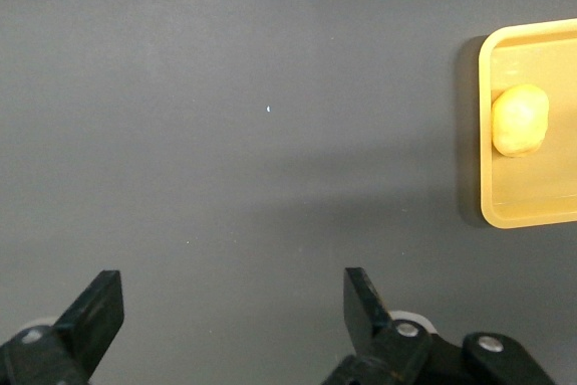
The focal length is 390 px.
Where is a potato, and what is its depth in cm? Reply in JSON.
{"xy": [520, 111], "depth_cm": 47.5}
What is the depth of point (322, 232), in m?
0.55
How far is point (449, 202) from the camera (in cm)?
54.7
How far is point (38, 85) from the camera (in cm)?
51.5
